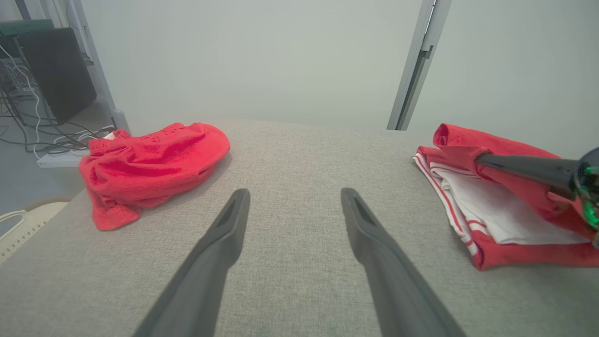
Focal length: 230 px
pixel (163,248) camera range ... 199 millimeters
pixel (258,147) camera depth ... 346 millimeters
depth of pixel (72,139) ... 1055 millimeters
pixel (333,68) depth from viewpoint ... 660 millimeters
measured depth of pixel (496,259) ... 188 millimeters
estimated depth of pixel (269,43) ... 636 millimeters
pixel (422,95) camera depth ... 689 millimeters
